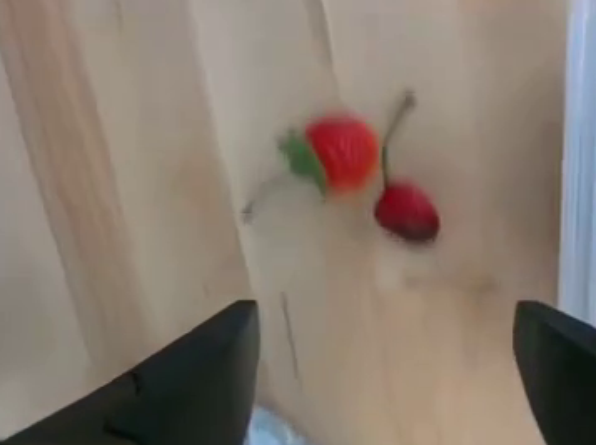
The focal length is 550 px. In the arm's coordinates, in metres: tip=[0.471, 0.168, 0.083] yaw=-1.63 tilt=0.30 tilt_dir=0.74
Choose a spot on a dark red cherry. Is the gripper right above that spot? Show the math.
Dark red cherry: at (406, 210)
Where the gripper would land: (433, 250)
Error right in the image ≈ -0.008 m
Error up in the image ≈ 0.015 m
Image right, in the arm's axes = (cos(yaw), sin(yaw)) = (cos(-1.63), sin(-1.63)) = (-0.059, -0.998)
Image up, in the arm's axes = (-sin(yaw), cos(yaw)) = (0.998, -0.059)
Move = error right × image right + error up × image up = -0.008 × (-0.059, -0.998) + 0.015 × (0.998, -0.059) = (0.015, 0.007) m
New position = tip + move = (0.471, 0.168) + (0.015, 0.007) = (0.486, 0.175) m
Length of the move = √(0.015² + 0.007²) = 0.017 m
Lined up (within 0.02 m)? 0.017 < 0.02, so yes
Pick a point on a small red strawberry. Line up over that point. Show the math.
Small red strawberry: at (339, 150)
Where the gripper would land: (433, 250)
Error right in the image ≈ -0.029 m
Error up in the image ≈ 0.033 m
Image right, in the arm's axes = (cos(yaw), sin(yaw)) = (cos(-1.63), sin(-1.63)) = (-0.059, -0.998)
Image up, in the arm's axes = (-sin(yaw), cos(yaw)) = (0.998, -0.059)
Move = error right × image right + error up × image up = -0.029 × (-0.059, -0.998) + 0.033 × (0.998, -0.059) = (0.035, 0.027) m
New position = tip + move = (0.471, 0.168) + (0.035, 0.027) = (0.506, 0.195) m
Length of the move = √(0.035² + 0.027²) = 0.044 m
Lined up already (within 0.02 m)? 0.044 ≥ 0.02, so no
